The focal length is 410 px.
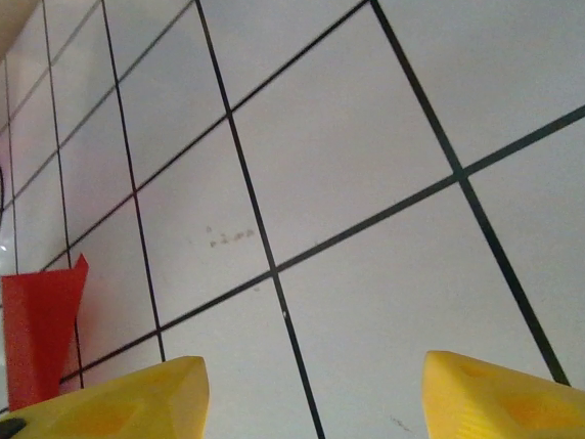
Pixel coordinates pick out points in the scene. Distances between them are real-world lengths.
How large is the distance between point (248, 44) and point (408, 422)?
0.214m

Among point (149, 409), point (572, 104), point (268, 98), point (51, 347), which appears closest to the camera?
point (149, 409)

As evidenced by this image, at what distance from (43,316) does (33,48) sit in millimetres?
307

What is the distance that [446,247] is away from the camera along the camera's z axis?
15.6 cm

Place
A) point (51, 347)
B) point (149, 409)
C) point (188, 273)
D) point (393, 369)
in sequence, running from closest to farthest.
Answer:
point (149, 409)
point (393, 369)
point (188, 273)
point (51, 347)

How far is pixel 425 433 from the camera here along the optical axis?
151 millimetres

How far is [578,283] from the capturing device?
12.8cm

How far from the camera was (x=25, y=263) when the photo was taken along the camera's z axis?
38.8 cm

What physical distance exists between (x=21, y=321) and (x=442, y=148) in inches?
12.70

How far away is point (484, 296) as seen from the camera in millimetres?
145

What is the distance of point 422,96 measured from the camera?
17.0 cm

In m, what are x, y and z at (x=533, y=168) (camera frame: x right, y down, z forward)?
(0.086, -0.018, 0.141)

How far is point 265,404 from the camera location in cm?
19.8

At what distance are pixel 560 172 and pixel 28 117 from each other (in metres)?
0.481

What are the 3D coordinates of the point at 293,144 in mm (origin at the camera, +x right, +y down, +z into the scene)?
(0, -38, 209)

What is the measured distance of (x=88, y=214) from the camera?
1.073 feet

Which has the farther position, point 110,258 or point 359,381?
point 110,258

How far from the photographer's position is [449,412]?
7.4 centimetres

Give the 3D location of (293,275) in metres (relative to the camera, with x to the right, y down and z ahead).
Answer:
(0.000, 0.028, 0.198)

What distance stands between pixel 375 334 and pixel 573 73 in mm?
121

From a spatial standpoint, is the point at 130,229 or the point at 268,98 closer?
the point at 268,98

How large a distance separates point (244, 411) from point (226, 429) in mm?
17
